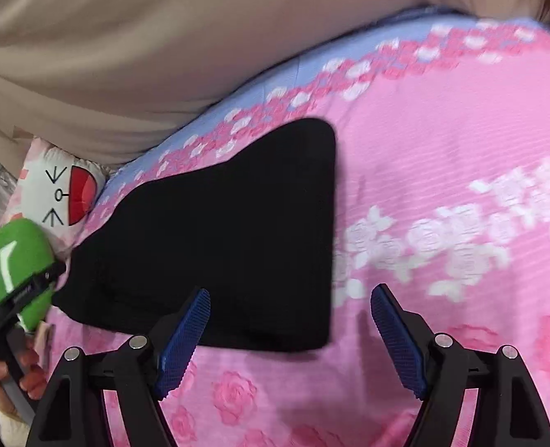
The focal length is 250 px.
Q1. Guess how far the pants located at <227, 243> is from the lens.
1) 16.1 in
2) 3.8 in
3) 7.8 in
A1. 3

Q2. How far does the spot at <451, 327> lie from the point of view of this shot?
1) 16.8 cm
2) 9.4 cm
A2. 2

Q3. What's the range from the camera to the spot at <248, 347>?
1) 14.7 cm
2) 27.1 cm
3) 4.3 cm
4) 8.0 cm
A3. 1

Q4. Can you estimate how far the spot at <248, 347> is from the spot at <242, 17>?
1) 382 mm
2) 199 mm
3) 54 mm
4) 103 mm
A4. 1

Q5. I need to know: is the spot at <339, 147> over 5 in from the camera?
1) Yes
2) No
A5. 1

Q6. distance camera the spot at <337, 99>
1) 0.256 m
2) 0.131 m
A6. 1

